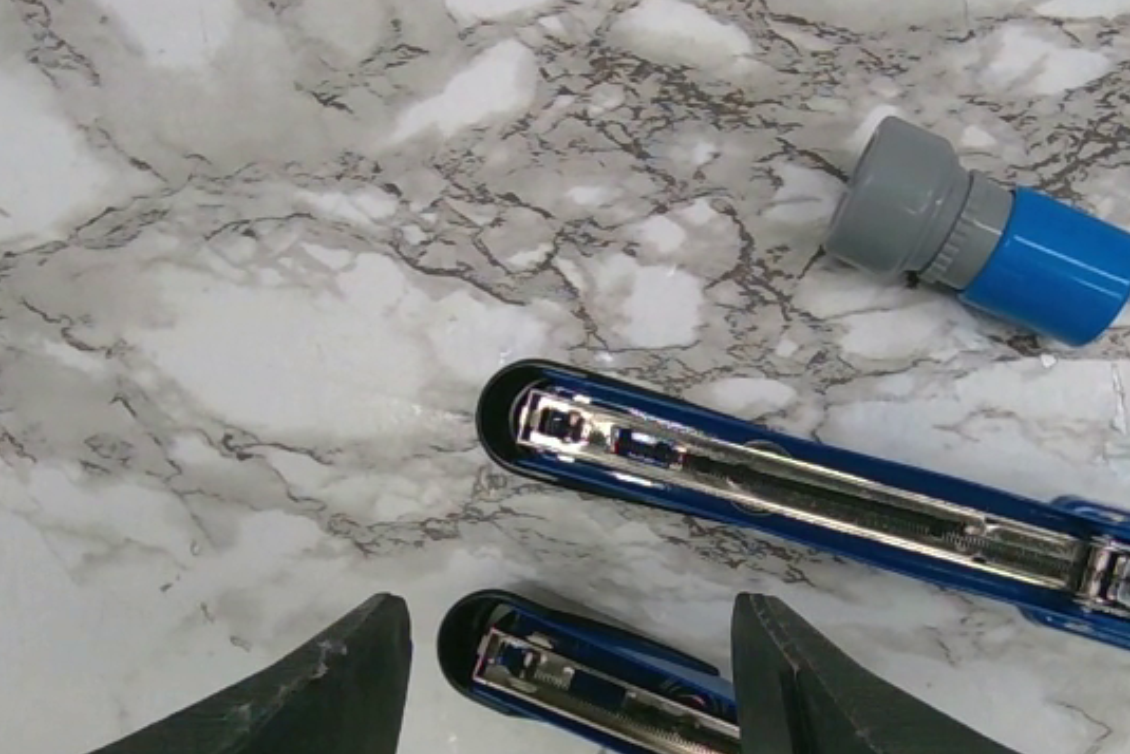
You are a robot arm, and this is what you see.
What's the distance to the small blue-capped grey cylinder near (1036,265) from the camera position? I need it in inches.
7.8
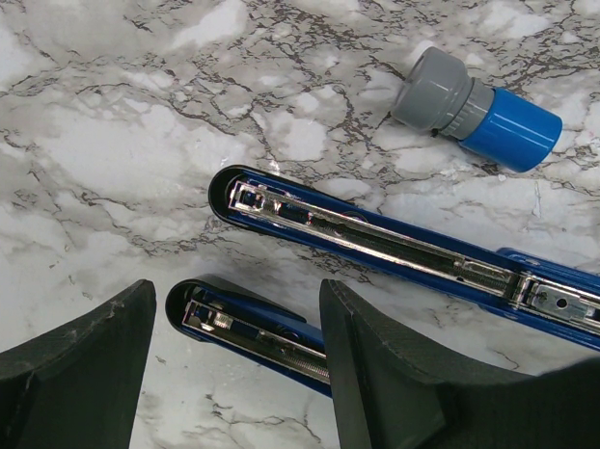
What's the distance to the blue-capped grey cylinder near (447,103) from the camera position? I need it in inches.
6.7
